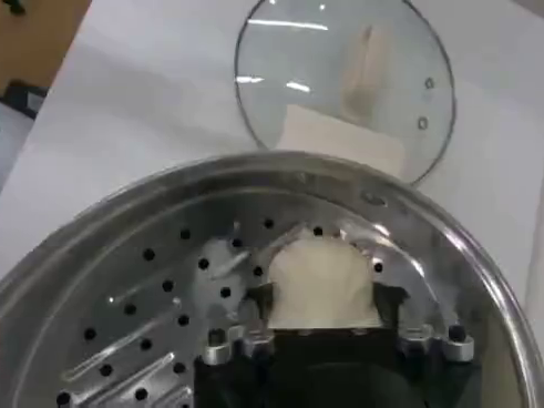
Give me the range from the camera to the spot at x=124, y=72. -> I'd say 40.2cm.
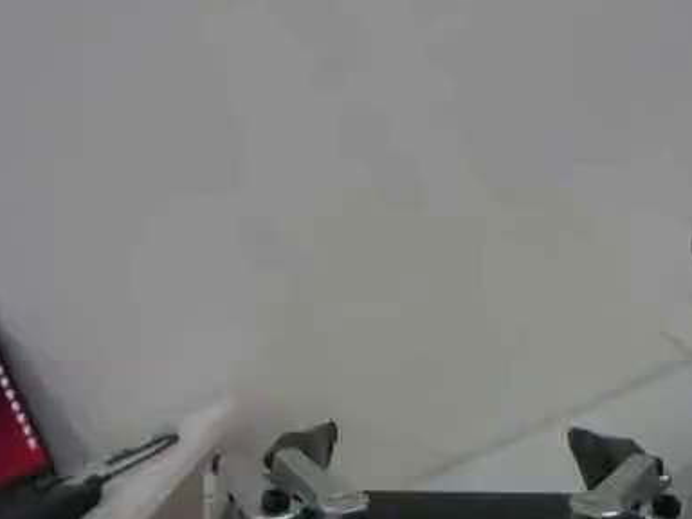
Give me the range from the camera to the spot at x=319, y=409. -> I'd say 74.3cm.
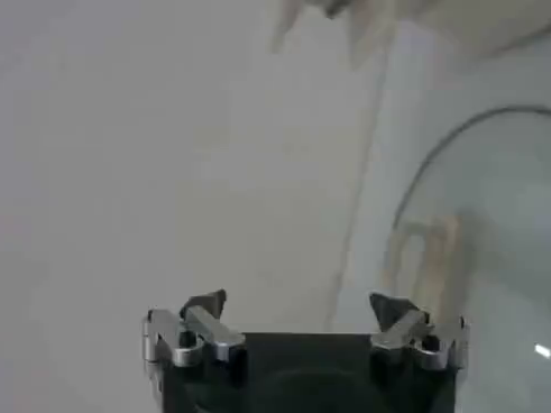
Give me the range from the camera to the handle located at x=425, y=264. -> I'd say 35.4cm.
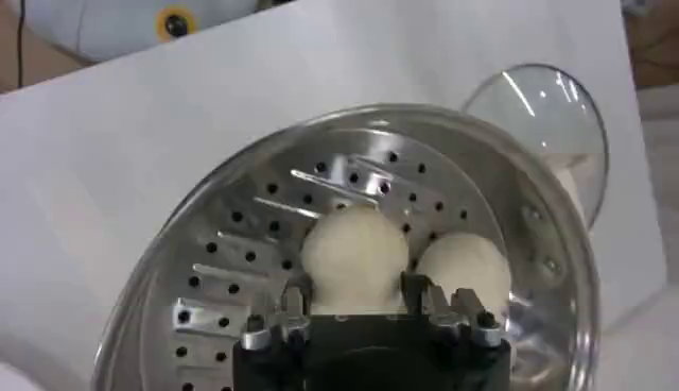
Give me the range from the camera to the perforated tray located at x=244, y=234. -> I'd say 21.9cm.
